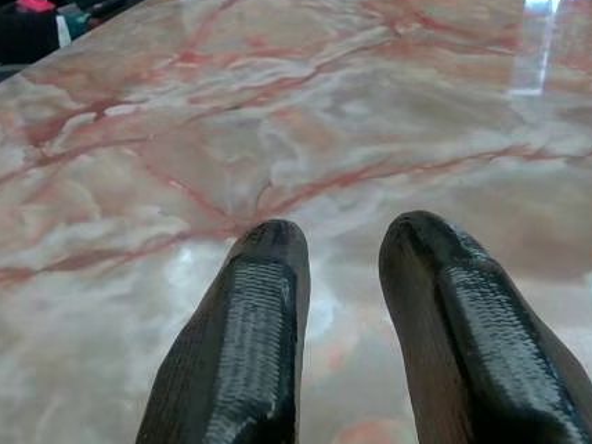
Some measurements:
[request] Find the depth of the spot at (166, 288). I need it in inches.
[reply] 11.1 inches.
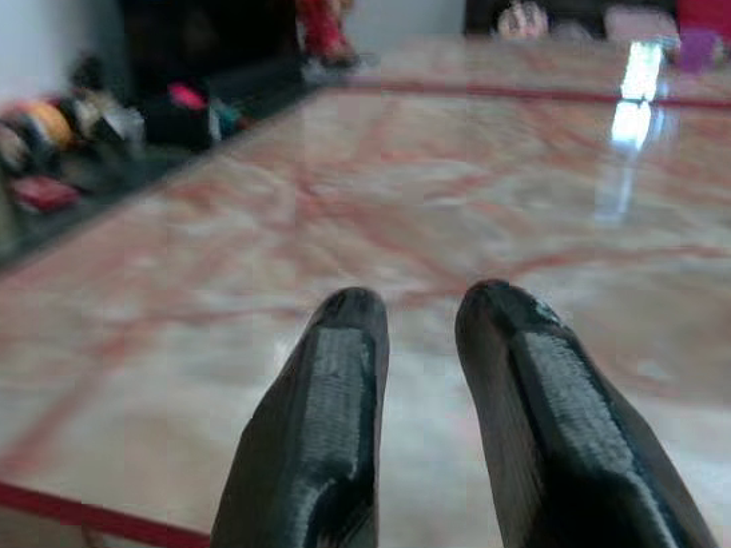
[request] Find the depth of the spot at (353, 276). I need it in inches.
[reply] 15.8 inches.
